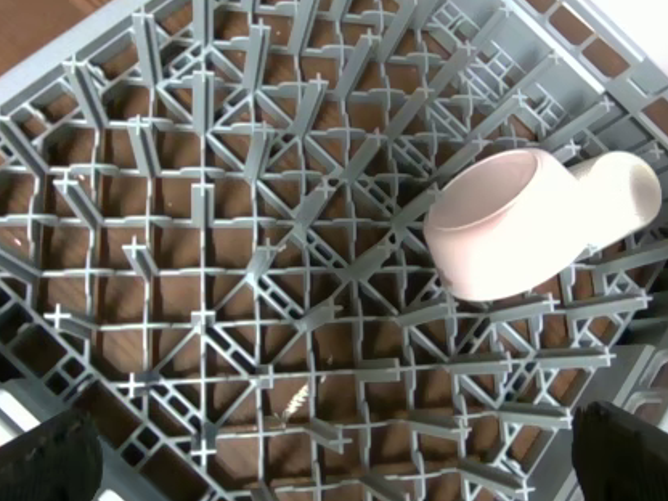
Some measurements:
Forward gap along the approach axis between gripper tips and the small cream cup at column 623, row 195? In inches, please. 10.8 in.
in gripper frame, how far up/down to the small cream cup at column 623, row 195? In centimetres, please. Down by 5.4 cm.
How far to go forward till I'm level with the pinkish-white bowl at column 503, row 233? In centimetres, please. 23.3 cm.
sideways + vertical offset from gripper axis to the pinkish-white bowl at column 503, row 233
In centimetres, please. Right by 11.1 cm / down by 6.5 cm.
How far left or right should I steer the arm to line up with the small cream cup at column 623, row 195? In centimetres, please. Right by 20.7 cm.
